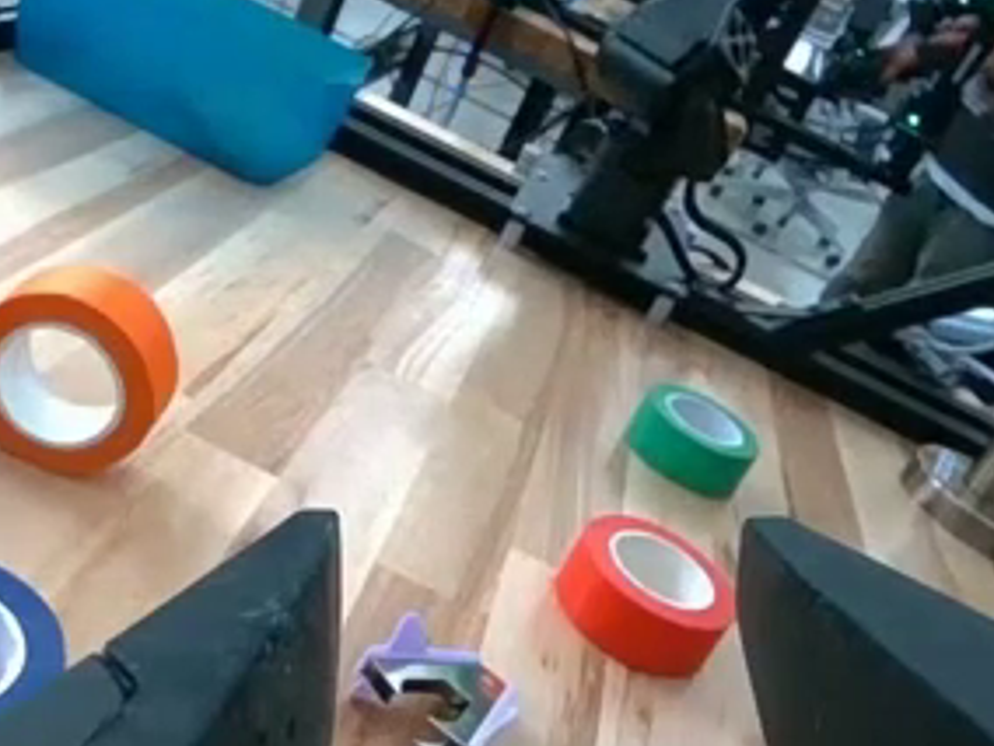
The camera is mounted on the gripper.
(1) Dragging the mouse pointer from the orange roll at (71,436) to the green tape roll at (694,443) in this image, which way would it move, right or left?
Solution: right
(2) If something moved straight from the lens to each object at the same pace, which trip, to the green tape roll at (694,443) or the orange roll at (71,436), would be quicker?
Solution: the orange roll
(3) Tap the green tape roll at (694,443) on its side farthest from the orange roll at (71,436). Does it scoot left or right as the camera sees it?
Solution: left
